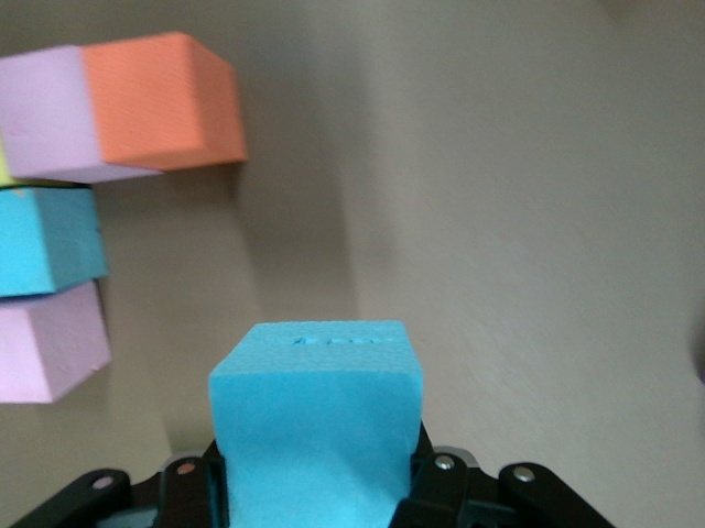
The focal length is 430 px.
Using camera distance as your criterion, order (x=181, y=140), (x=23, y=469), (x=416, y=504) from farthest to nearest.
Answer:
(x=23, y=469)
(x=181, y=140)
(x=416, y=504)

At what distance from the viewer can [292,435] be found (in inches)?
4.60

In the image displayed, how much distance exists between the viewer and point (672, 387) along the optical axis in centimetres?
27.8

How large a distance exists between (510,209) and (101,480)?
0.814ft

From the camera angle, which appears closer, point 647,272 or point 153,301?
point 647,272

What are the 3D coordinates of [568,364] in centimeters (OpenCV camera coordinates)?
(14.2, 6.6, 28.2)

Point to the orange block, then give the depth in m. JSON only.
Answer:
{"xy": [165, 105], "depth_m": 0.220}

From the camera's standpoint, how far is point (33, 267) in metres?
0.245

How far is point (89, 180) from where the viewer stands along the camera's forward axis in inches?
10.90

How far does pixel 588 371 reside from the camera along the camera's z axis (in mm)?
281

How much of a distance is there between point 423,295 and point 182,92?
0.607 feet

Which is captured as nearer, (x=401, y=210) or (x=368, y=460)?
(x=368, y=460)

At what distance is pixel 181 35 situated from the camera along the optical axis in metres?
0.214

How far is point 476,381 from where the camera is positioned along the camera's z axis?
29.0cm

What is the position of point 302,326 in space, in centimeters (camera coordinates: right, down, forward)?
(-2.1, 2.4, 16.8)

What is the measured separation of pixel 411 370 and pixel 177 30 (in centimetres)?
27.4

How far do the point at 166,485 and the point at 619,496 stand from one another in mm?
315

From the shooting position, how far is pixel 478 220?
0.273 meters
